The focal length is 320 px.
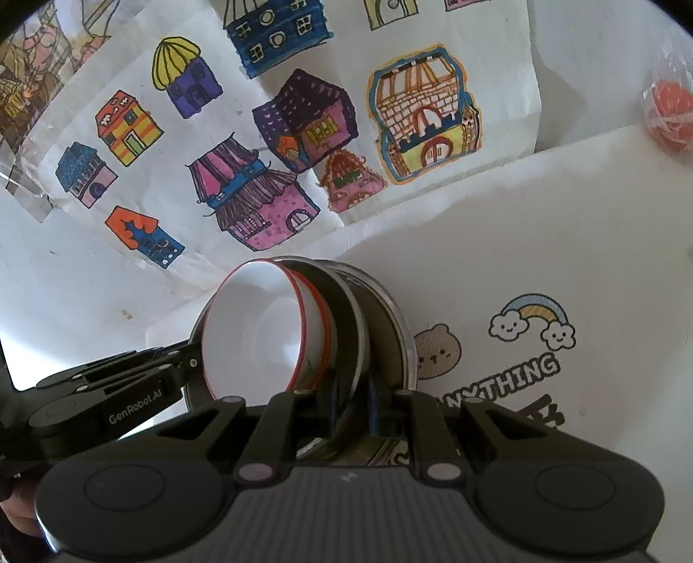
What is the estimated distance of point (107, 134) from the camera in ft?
0.486

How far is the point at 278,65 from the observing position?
15.2 centimetres

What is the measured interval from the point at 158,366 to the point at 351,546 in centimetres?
16.4

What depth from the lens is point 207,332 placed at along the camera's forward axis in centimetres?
17.5

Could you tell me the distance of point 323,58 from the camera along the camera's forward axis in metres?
0.155

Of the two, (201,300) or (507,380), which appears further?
(201,300)

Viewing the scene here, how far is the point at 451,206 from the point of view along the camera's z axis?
0.810ft

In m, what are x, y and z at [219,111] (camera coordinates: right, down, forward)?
(-0.083, -0.120, 0.166)

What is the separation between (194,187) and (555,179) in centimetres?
29.3

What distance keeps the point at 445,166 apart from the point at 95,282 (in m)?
0.357

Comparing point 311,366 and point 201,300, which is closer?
point 311,366

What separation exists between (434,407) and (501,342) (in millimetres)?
126

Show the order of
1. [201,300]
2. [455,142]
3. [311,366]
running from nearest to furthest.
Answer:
[311,366]
[455,142]
[201,300]

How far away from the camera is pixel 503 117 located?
0.205 m

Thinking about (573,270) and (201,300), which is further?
(201,300)

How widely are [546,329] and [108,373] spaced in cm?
29.2

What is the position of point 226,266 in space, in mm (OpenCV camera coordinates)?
(-119, -33, 293)

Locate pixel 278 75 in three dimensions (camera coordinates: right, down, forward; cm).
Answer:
(-4.4, -13.7, 15.7)

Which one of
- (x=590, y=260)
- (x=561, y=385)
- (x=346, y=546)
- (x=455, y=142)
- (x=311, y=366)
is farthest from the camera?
(x=455, y=142)

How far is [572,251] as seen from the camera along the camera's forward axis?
192 mm

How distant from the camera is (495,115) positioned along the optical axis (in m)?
0.203

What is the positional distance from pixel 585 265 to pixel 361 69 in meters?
0.203

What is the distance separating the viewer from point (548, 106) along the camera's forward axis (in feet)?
0.657
